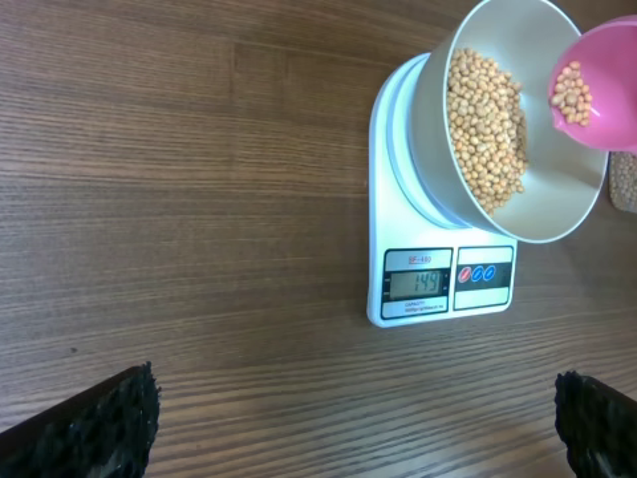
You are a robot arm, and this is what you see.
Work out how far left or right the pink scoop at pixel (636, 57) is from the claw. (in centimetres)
right: 15.1 centimetres
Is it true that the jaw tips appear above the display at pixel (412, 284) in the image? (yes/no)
no
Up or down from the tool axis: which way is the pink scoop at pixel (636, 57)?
up
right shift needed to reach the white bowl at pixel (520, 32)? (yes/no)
yes
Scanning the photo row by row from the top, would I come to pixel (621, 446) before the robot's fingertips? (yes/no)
no
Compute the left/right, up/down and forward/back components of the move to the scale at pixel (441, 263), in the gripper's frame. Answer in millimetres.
right: 60 millimetres, down: 99 millimetres, forward: 236 millimetres
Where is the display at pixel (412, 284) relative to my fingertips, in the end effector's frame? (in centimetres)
right: 3.5 centimetres, down: 10.8 centimetres, forward: 21.9 centimetres
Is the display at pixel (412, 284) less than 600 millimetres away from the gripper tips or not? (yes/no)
yes
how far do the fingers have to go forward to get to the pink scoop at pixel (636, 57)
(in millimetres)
189 millimetres
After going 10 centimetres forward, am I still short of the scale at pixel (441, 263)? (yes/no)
yes
